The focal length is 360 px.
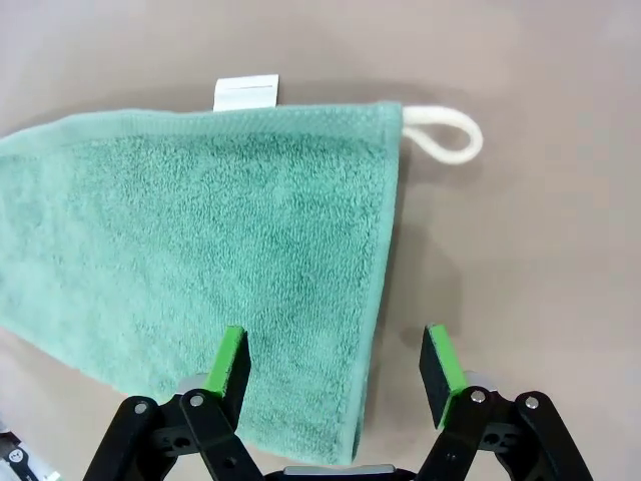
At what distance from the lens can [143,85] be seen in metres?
0.163

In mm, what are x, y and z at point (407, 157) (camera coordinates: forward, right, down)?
(139, 33, -36)

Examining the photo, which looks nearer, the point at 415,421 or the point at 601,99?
the point at 601,99

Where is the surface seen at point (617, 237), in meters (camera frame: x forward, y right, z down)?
(0.120, 0.127, -0.005)

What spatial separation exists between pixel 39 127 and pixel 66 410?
260mm

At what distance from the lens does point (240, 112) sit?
13.1 centimetres

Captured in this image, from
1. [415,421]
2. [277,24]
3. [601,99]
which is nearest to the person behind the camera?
[601,99]

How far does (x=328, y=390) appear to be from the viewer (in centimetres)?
15.5

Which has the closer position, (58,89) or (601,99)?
(601,99)

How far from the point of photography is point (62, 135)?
0.172 m

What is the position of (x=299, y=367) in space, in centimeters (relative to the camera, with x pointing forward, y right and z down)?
(15.8, -1.0, 5.3)

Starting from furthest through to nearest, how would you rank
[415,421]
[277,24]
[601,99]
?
1. [415,421]
2. [277,24]
3. [601,99]

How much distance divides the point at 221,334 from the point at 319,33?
145 millimetres

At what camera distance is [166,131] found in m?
0.150

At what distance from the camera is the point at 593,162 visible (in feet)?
0.384

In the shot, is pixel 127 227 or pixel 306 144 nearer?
pixel 306 144

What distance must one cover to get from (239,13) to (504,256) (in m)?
0.160

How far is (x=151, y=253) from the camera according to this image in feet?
0.568

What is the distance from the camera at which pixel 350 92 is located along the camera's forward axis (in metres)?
0.139

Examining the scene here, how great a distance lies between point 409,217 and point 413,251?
14mm

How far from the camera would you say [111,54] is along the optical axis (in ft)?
0.540

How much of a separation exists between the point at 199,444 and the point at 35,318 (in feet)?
0.806

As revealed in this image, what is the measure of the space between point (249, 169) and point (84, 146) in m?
0.114
